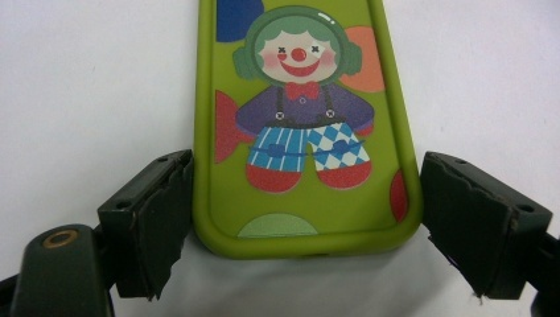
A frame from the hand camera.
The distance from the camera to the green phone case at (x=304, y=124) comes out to 9.3 centimetres.
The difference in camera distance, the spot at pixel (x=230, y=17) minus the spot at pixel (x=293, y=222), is 2.0 centimetres.
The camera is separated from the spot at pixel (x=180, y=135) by 11.0 centimetres.
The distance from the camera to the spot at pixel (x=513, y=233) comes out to 5.8 centimetres.
